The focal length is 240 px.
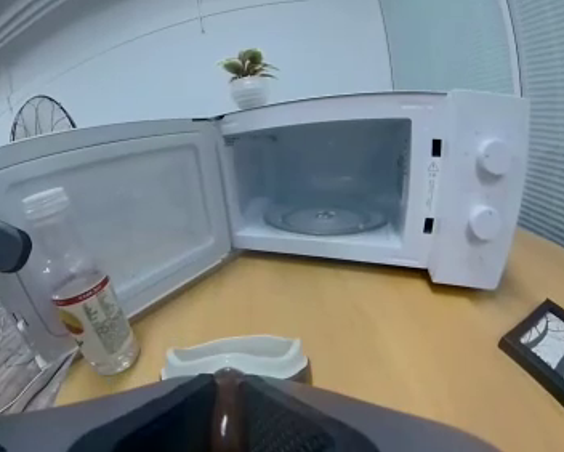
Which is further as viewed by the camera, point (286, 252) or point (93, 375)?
point (286, 252)

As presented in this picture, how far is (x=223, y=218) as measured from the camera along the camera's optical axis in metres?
0.415

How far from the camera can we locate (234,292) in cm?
34.5

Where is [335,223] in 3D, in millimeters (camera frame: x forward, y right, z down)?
(468, 102, -5)

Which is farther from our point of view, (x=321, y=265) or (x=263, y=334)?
(x=321, y=265)

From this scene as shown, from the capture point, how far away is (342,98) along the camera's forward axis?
31.2 centimetres

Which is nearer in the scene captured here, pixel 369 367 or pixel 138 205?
pixel 369 367

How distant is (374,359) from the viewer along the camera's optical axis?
219 millimetres

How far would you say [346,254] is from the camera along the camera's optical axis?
38.5 centimetres

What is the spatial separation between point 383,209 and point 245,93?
361 millimetres

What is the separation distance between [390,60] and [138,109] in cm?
210.8

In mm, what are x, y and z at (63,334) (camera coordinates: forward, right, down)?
(187, -244, 119)

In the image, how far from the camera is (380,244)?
36.8 centimetres

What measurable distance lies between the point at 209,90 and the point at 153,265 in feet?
6.570

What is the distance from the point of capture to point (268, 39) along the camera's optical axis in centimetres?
174.8

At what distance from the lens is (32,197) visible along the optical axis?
5.34 inches

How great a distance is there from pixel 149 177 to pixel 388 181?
51.0 centimetres

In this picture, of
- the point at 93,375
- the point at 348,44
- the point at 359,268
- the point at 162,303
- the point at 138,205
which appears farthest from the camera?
the point at 348,44

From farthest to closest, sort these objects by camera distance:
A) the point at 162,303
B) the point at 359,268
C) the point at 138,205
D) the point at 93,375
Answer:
the point at 359,268
the point at 162,303
the point at 138,205
the point at 93,375

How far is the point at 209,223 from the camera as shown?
1.296ft

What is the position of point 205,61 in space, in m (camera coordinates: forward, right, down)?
(1.789, -0.575, -1.392)

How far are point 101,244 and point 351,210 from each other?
47.6 cm

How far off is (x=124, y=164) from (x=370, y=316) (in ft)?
1.160
